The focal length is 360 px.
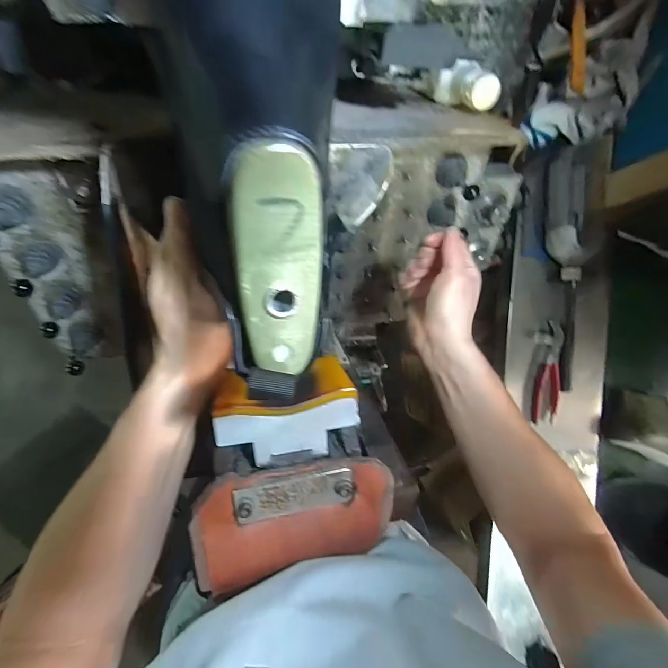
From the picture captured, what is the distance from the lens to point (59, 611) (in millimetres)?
244

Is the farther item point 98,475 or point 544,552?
point 544,552

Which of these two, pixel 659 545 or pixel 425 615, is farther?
pixel 659 545

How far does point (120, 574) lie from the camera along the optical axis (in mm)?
259

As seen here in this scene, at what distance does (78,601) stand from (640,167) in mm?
916

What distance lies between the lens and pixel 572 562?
0.977 ft

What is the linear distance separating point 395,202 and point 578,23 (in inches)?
16.59

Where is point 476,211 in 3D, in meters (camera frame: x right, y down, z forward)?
(0.229, -0.197, 0.586)

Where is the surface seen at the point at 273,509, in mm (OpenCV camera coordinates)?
(-43, 125, 262)

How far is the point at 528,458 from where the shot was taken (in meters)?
0.340

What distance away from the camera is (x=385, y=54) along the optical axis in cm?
35.1

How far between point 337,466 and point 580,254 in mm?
644

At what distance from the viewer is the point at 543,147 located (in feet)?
2.212

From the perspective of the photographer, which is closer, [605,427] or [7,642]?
[7,642]

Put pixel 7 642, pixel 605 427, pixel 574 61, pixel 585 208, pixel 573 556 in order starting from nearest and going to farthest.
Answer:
pixel 7 642, pixel 573 556, pixel 574 61, pixel 585 208, pixel 605 427

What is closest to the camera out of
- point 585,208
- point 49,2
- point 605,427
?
point 49,2

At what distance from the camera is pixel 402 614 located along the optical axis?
27.4 cm

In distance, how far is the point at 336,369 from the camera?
0.917ft

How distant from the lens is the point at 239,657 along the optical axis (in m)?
0.217

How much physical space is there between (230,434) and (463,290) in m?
0.250

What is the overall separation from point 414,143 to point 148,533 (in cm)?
46.6

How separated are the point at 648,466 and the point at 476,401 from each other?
0.699 meters

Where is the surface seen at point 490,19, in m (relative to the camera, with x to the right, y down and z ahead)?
(0.262, -0.531, 0.610)
